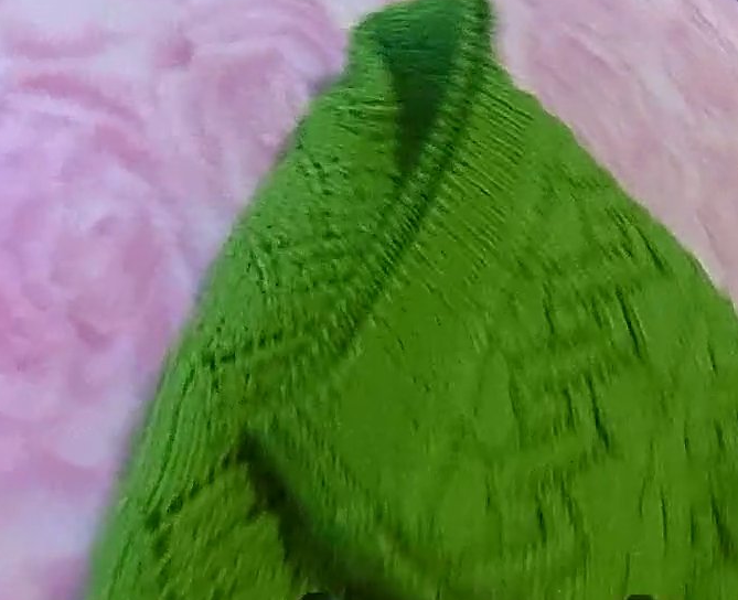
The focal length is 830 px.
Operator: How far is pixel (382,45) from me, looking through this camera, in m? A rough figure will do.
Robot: The depth is 0.27 meters.
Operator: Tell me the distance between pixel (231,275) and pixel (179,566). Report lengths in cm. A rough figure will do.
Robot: Best guess: 7 centimeters.
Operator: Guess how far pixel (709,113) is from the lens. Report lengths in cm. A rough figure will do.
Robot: I'd say 49 centimeters.
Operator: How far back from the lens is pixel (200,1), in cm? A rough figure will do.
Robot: About 28 centimeters.
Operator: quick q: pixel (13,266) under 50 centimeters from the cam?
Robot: Yes.
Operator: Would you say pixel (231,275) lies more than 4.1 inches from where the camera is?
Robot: Yes.
